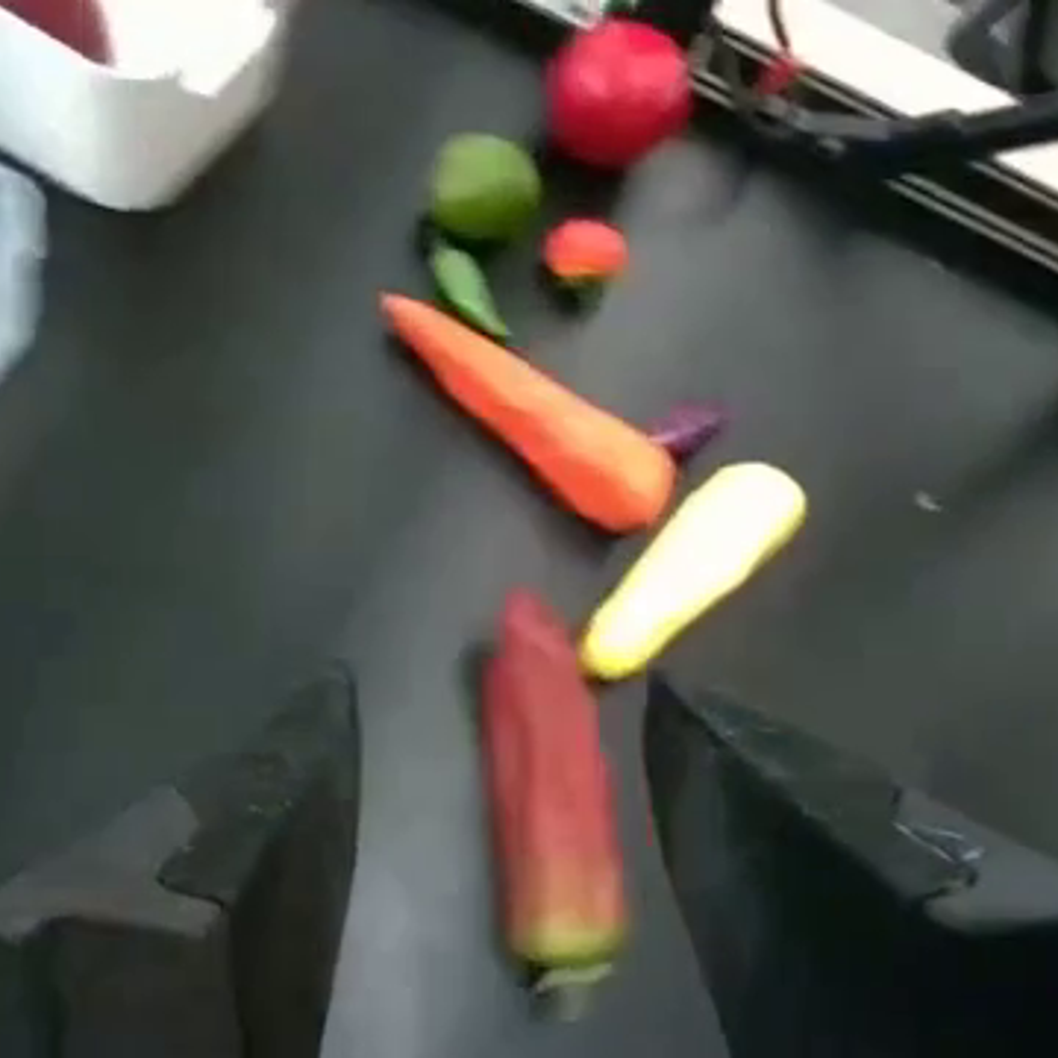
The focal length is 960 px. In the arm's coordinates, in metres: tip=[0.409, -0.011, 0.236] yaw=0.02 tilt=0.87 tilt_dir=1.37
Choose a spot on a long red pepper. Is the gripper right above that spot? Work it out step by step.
Long red pepper: pixel (551, 792)
Spot straight below the gripper: (271, 930)
Offset right in the picture: about 0.087 m
Offset up in the picture: about 0.043 m
Picture right, in the arm's axes = (cos(yaw), sin(yaw)) = (cos(0.02), sin(0.02)) = (1.000, 0.020)
Picture up, in the arm's axes = (-sin(yaw), cos(yaw)) = (-0.020, 1.000)
Move = offset right * picture right + offset up * picture up = 0.087 * (1.000, 0.020) + 0.043 * (-0.020, 1.000) = (0.086, 0.045) m
New position = tip + move = (0.409, -0.011) + (0.086, 0.045) = (0.495, 0.034) m
Distance to move = sqrt(0.086^2 + 0.045^2) = 0.097 m
Lined up (within 0.02 m)? 0.097 >= 0.02, so no
